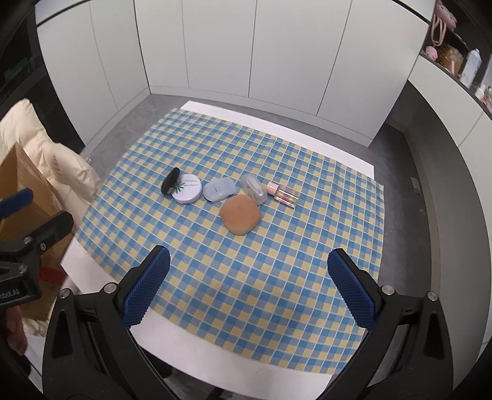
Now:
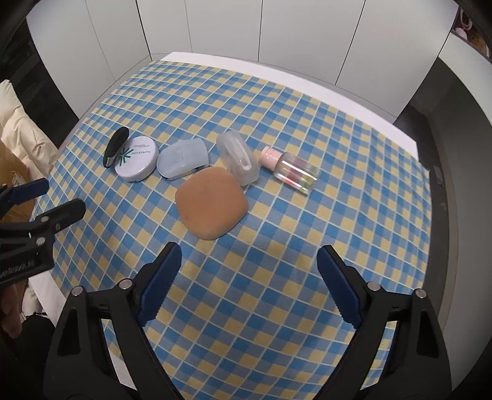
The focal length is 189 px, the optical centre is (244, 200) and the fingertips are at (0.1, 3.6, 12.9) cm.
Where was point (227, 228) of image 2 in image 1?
[251, 228]
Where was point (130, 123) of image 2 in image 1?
[172, 162]
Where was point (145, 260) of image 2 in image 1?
[201, 251]
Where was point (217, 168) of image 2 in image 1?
[242, 195]
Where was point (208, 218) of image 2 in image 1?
[242, 223]
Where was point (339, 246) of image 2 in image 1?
[314, 235]
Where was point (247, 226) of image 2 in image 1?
[262, 226]
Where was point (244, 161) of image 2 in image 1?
[259, 191]
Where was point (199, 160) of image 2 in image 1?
[230, 191]
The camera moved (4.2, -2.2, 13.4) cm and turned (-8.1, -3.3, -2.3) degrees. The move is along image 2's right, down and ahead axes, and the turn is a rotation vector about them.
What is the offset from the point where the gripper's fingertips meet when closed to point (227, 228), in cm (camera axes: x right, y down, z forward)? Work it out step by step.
In image 1: (251, 228)
Lens distortion: small
With the camera's turn undone = (251, 228) rotated by (8.1, 3.3, 2.3) degrees = (261, 202)
Parallax in x = 261 − 227 = 34 px
Pixels from centre = 261 − 244 = 17 px
Depth = (focal length × move right − pixels from centre × move ahead) / parallax = (189 × 4.2 − 17 × 13.4) / 34 = (793.8 − 227.8) / 34 = 566 / 34 = 16.6 cm
Right of the camera = (x − centre x) × depth / focal length = (227 − 244) × 16.6 / 189 = -1.5 cm
Down from the camera = (y − centre y) × depth / focal length = (228 − 200) × 16.6 / 189 = 2.5 cm
Offset = (right, down, depth) − fingertips = (-1.5, 2.5, 16.6) − (0.1, 3.6, 12.9) = (-1.6, -1.1, 3.7) cm
Between the fingers? no
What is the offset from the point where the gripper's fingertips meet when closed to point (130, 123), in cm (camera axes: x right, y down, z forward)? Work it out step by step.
In image 1: (172, 162)
Lens distortion: too large to triangulate
Estimated depth ≈ 21.8 cm
Right of the camera ≈ -16.4 cm
Down from the camera ≈ -11.1 cm
Offset = (right, down, depth) − fingertips = (-16.4, -11.1, 21.8) − (0.1, 3.6, 12.9) = (-16.5, -14.7, 8.9) cm
Between the fingers? no
